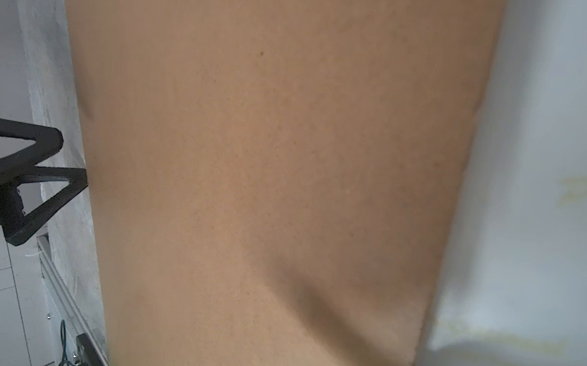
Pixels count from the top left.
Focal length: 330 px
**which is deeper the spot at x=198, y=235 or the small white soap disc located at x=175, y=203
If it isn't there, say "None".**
None

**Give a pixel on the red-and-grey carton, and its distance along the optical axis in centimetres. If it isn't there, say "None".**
None

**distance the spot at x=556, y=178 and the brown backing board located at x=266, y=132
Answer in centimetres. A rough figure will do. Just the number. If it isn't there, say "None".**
8

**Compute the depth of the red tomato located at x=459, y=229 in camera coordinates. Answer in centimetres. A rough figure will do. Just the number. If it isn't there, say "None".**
None

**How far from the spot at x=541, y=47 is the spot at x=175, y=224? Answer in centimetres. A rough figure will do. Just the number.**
16

